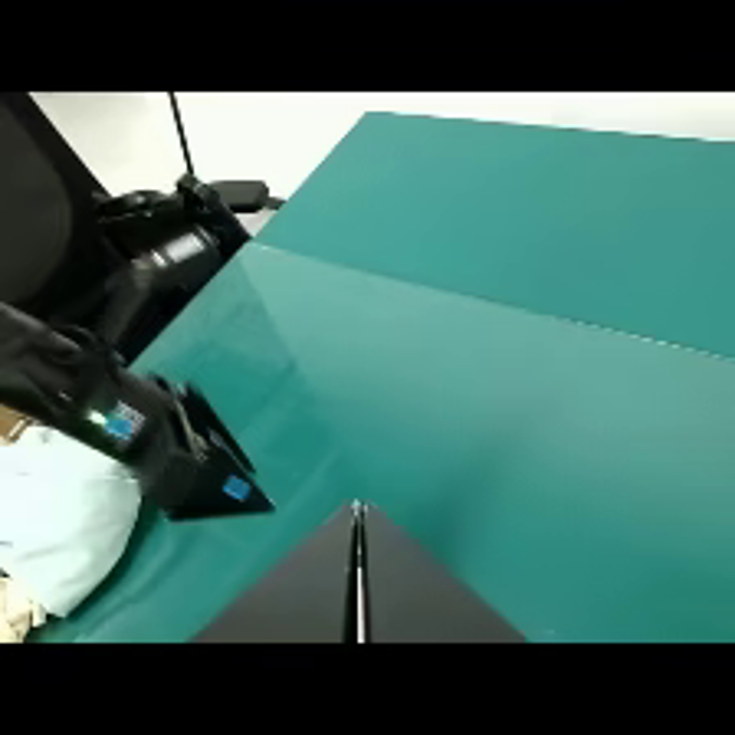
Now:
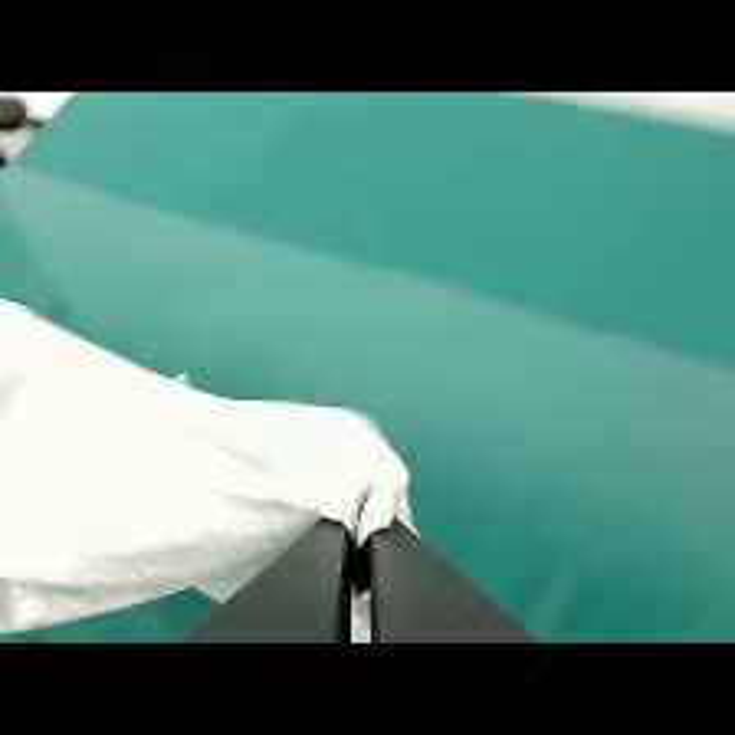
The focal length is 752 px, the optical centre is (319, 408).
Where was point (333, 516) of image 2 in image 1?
moved
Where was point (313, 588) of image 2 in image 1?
on the gripper
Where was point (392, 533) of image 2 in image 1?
on the gripper
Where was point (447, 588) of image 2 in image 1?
on the gripper
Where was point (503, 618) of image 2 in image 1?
on the gripper
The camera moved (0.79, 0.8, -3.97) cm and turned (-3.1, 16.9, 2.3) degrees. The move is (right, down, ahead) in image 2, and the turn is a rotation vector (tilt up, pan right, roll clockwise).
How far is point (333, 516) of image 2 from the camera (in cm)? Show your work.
In image 1: it moved, so can't triangulate
Estimated depth ≈ 15.6 cm
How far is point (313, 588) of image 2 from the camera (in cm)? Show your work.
In image 1: it moves with the camera, so can't triangulate
Estimated depth ≈ 12.2 cm
